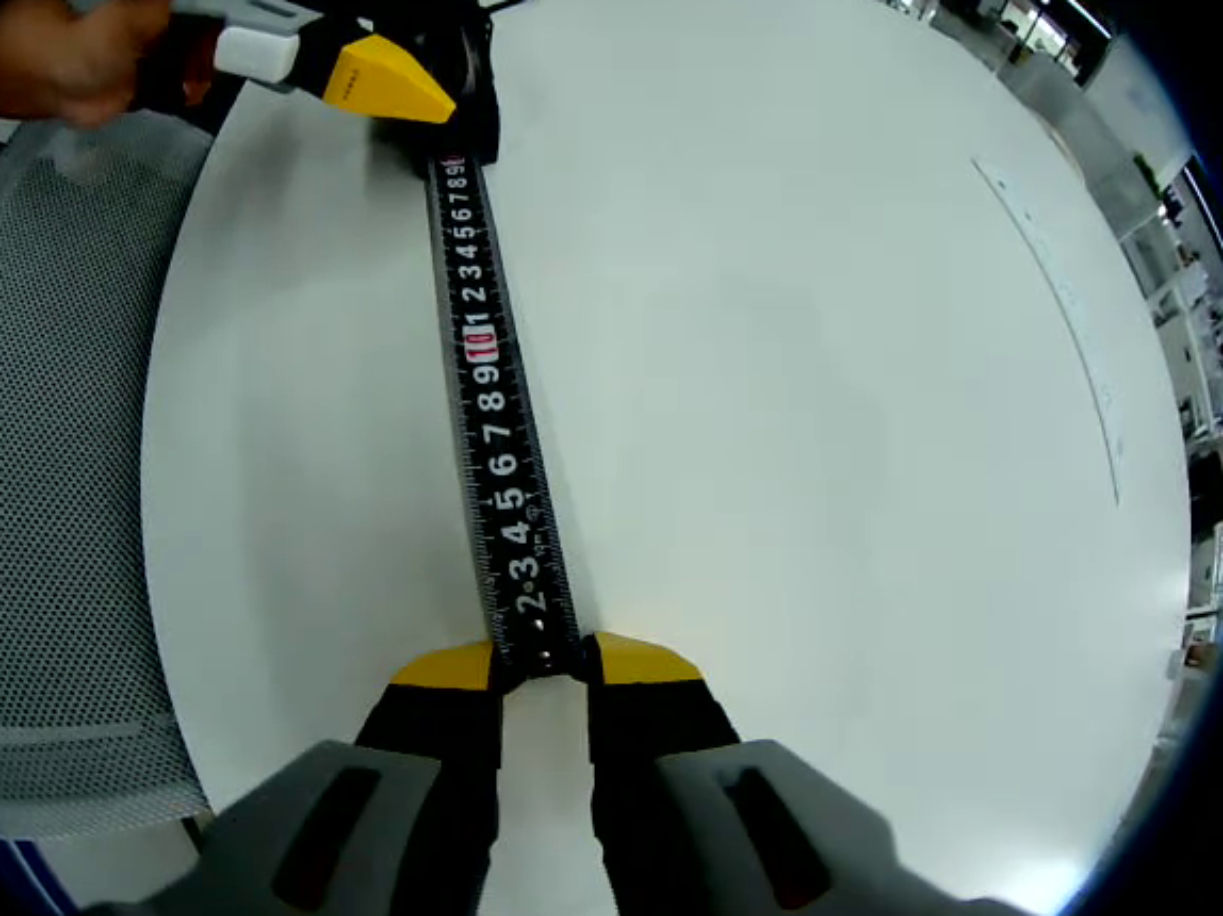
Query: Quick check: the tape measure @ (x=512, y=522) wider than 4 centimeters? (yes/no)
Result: no
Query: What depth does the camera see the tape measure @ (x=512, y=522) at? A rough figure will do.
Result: around 12 centimeters
